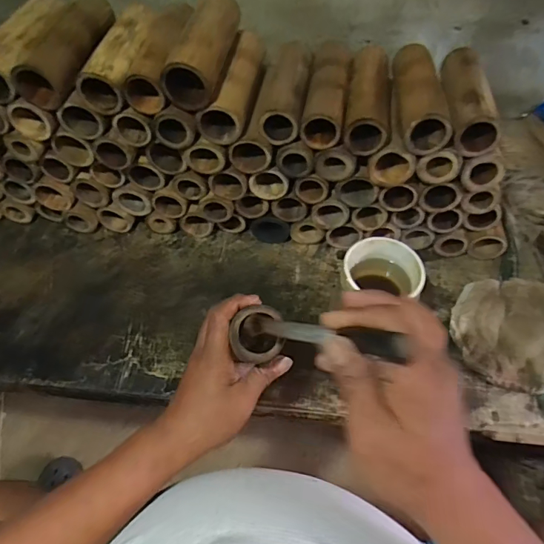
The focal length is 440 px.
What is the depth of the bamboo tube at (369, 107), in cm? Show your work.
Opposite edges: (373, 46), (364, 156)
Physical size ~ 14.3 cm
Size in the image = sqrt((373 - 364)**2 + (156 - 46)**2) = 110 px
Distance = focal length * physical size / size in the image = 440 * 14.3 / 110 = 57.2 cm
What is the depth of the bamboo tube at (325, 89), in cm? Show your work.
Opposite edges: (334, 42), (318, 150)
Physical size ~ 14.3 cm
Size in the image = sqrt((334 - 318)**2 + (150 - 42)**2) = 109 px
Distance = focal length * physical size / size in the image = 440 * 14.3 / 109 = 57.7 cm
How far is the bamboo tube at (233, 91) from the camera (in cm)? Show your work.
Opposite edges: (261, 40), (207, 140)
Physical size ~ 14.8 cm
Size in the image = sqrt((261 - 207)**2 + (140 - 40)**2) = 114 px
Distance = focal length * physical size / size in the image = 440 * 14.8 / 114 = 57.1 cm
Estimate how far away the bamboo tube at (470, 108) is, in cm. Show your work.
Opposite edges: (460, 47), (482, 154)
Physical size ~ 13.7 cm
Size in the image = sqrt((482 - 460)**2 + (154 - 47)**2) = 109 px
Distance = focal length * physical size / size in the image = 440 * 13.7 / 109 = 55.3 cm
